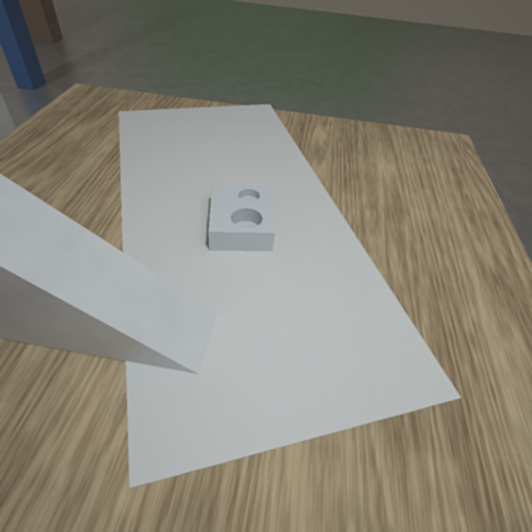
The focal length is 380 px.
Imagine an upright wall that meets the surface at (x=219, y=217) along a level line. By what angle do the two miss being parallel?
90°

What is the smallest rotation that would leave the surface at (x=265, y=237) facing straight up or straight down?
90°

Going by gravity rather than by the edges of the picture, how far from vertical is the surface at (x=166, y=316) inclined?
52°

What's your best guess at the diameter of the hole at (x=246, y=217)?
0.03 meters

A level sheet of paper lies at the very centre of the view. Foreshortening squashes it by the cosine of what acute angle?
44°

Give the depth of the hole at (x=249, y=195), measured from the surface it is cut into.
0.01 meters

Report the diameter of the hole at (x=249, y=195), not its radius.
0.02 meters

